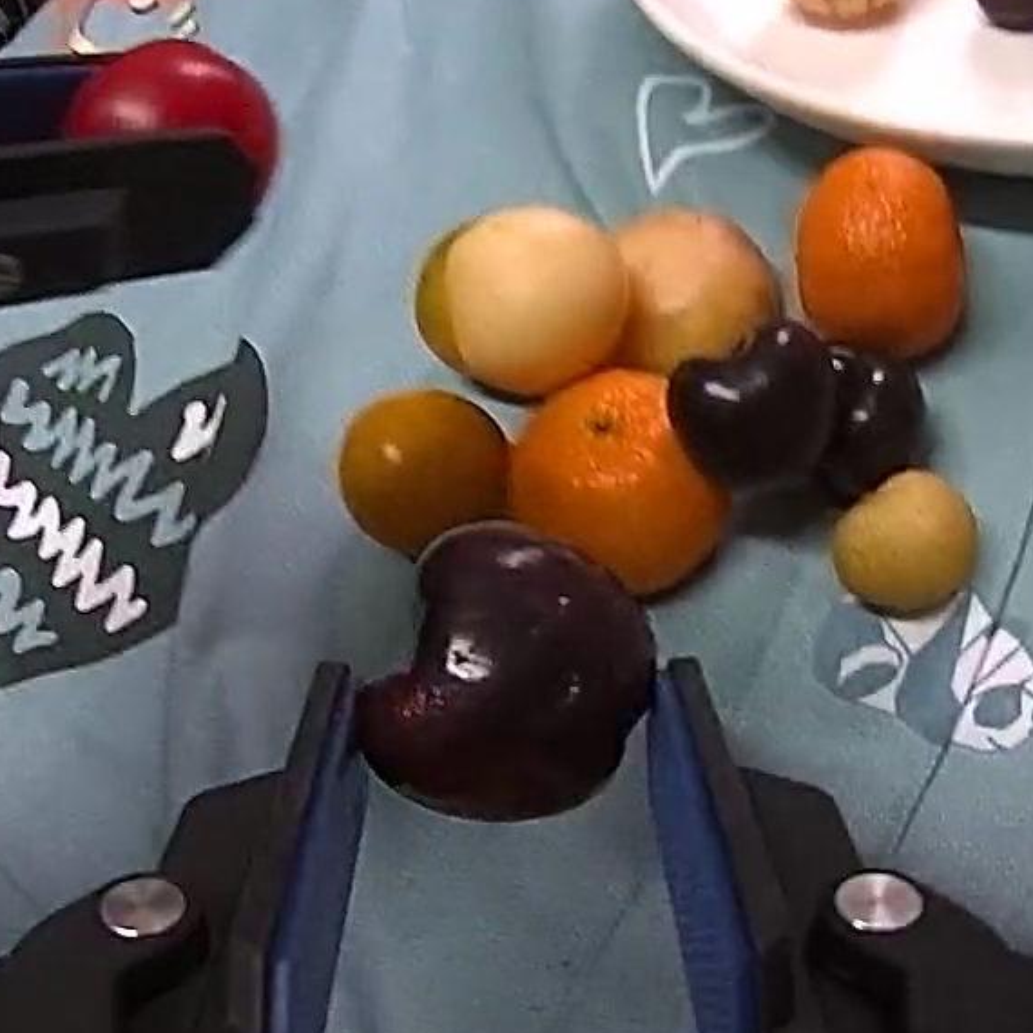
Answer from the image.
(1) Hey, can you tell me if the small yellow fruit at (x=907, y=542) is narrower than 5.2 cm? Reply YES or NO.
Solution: YES.
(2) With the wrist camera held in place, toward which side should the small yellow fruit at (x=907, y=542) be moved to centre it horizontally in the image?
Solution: Left.
